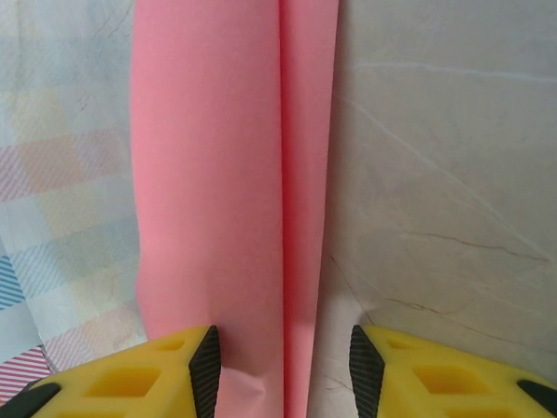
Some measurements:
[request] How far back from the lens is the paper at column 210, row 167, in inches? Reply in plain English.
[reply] In this image, the depth of the paper at column 210, row 167 is roughly 3.4 in.
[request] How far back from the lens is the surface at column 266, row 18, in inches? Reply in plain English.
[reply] In this image, the depth of the surface at column 266, row 18 is roughly 2.9 in.
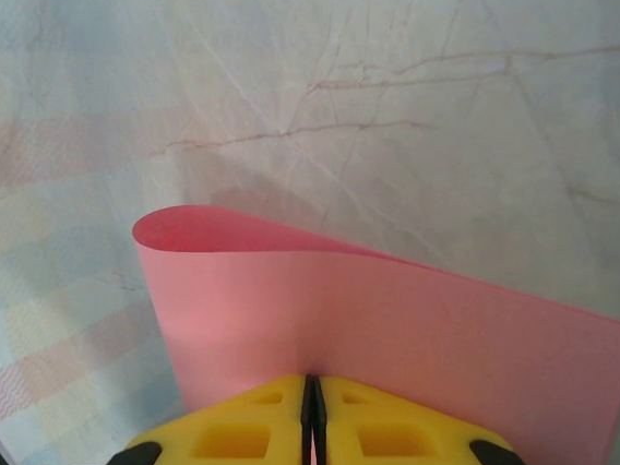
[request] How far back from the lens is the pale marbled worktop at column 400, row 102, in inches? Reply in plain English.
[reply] In this image, the depth of the pale marbled worktop at column 400, row 102 is roughly 2.4 in.
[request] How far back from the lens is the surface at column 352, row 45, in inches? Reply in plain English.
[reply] In this image, the depth of the surface at column 352, row 45 is roughly 2.5 in.
